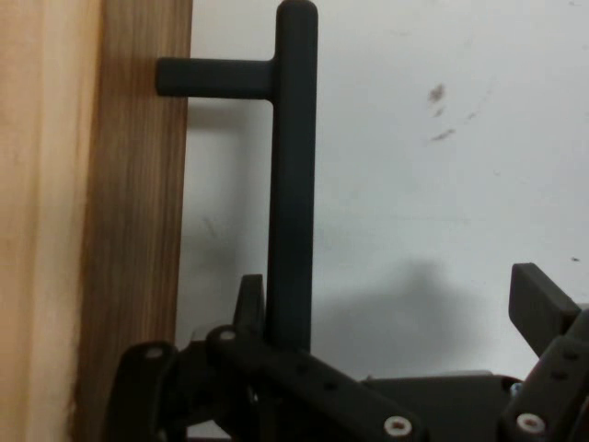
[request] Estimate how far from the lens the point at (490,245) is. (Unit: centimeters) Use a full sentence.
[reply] The point at (490,245) has a depth from the camera of 24.4 centimeters.
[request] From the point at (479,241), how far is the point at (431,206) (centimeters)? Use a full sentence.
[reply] The 3D distance between the point at (479,241) and the point at (431,206) comes to 2.5 centimeters.
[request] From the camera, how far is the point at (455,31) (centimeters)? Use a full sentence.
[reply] From the viewpoint of this photo, the point at (455,31) is 25.8 centimeters away.
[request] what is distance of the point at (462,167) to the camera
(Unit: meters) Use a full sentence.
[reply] The point at (462,167) has a depth from the camera of 0.249 meters.
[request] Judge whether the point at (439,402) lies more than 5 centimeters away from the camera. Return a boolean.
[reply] True
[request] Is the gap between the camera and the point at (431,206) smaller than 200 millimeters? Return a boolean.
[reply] False
